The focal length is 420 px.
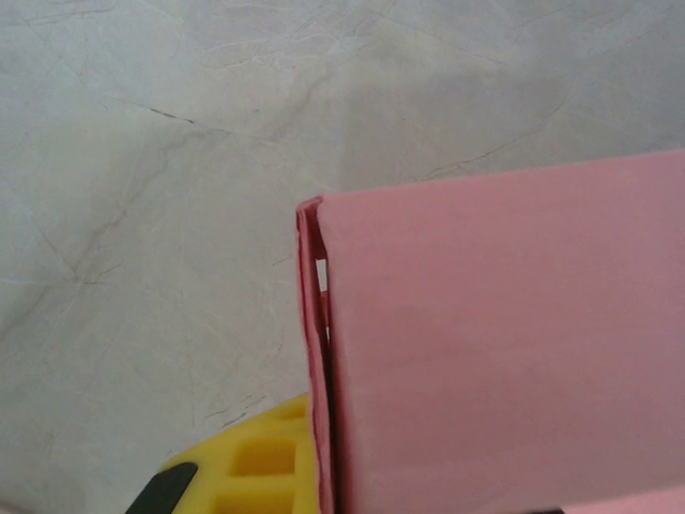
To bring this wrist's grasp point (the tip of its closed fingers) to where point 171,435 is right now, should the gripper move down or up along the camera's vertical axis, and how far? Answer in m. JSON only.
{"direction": "down", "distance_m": 0.022}

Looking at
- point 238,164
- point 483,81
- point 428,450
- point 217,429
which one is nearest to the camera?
point 428,450

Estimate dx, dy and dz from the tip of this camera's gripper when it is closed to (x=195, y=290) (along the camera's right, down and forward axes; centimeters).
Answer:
(-5.0, -2.4, 5.3)

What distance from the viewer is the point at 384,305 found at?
0.243ft

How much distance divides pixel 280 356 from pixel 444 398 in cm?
8.9

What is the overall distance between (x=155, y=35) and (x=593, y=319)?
181 mm

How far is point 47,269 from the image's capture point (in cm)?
14.1

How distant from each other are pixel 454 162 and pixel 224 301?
10.6cm

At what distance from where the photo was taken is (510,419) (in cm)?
6.1

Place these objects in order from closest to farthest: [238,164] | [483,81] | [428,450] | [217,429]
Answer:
1. [428,450]
2. [217,429]
3. [238,164]
4. [483,81]

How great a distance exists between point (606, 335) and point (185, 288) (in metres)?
0.123

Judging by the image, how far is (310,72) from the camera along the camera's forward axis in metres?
0.173

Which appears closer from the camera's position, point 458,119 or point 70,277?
point 70,277

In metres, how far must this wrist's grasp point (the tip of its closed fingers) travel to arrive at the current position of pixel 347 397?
0.031

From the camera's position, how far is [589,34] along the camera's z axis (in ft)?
0.646

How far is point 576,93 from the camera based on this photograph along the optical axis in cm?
18.8

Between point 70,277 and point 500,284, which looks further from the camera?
point 70,277

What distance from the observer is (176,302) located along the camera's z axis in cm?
14.4

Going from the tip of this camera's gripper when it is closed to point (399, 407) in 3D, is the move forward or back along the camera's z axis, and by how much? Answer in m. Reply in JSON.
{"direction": "back", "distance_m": 0.029}

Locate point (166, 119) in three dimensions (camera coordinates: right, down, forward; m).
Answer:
(-0.065, -0.053, 0.160)

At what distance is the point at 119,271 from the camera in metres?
0.144

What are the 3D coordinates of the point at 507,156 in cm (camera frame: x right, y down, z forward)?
(7.2, -4.2, 17.5)

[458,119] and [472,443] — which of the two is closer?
[472,443]

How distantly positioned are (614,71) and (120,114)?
0.217 m

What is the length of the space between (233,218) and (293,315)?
0.136 ft

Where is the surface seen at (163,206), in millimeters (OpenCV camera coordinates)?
(-63, -19, 151)

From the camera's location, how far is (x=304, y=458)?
64 millimetres
